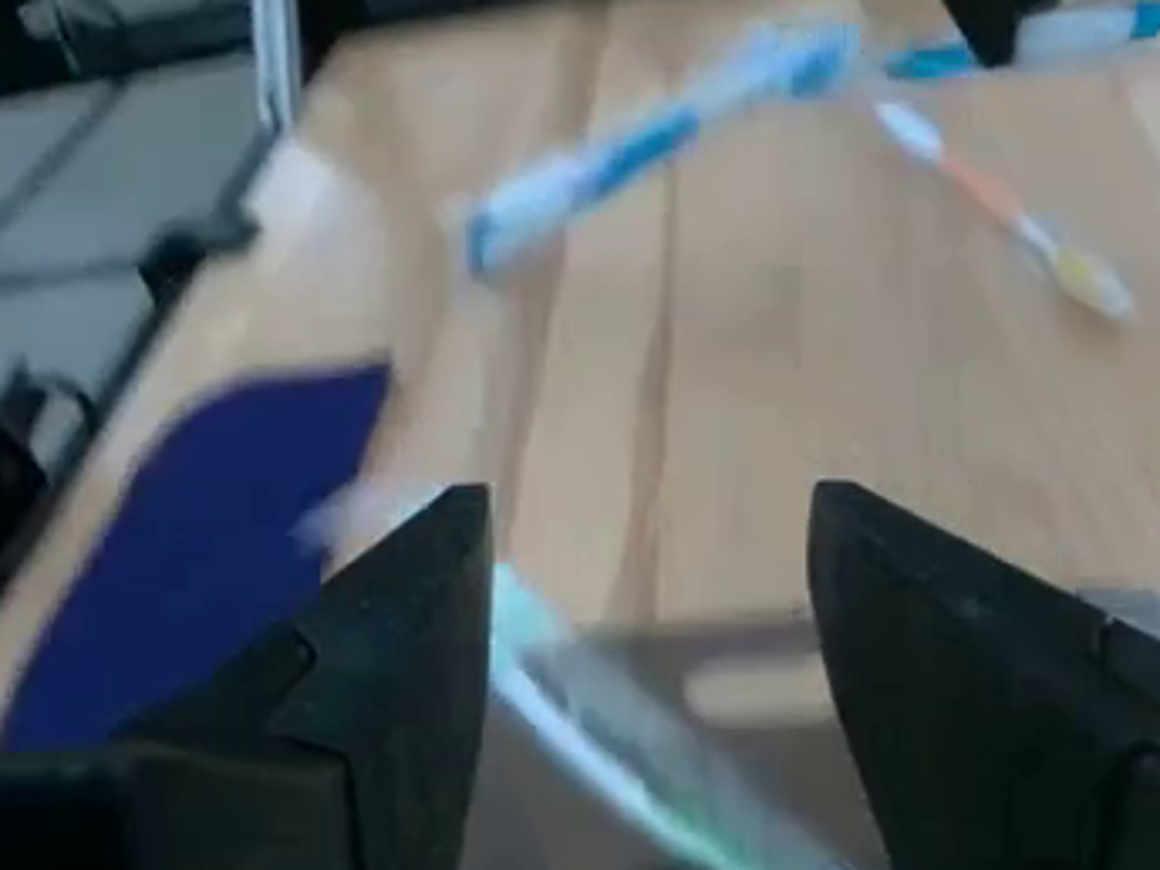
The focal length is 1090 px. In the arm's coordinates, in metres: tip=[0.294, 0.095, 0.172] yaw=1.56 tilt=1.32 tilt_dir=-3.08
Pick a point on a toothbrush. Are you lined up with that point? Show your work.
Toothbrush: pixel (1080, 271)
Where the gripper would land if it went straight down: below the picture
Error right in the picture ≈ 0.137 m
Error up in the picture ≈ 0.241 m
Picture right, in the arm's axes = (cos(yaw), sin(yaw)) = (cos(1.56), sin(1.56)) = (0.011, 1.000)
Picture up, in the arm's axes = (-sin(yaw), cos(yaw)) = (-1.000, 0.011)
Move = error right × picture right + error up × picture up = 0.137 × (0.011, 1.000) + 0.241 × (-1.000, 0.011) = (-0.239, 0.140) m
New position = tip + move = (0.294, 0.095) + (-0.239, 0.140) = (0.055, 0.235) m
Length of the move = √((-0.239)² + 0.140²) = 0.277 m
Lined up (within 0.02 m)? 0.277 ≥ 0.02, so no
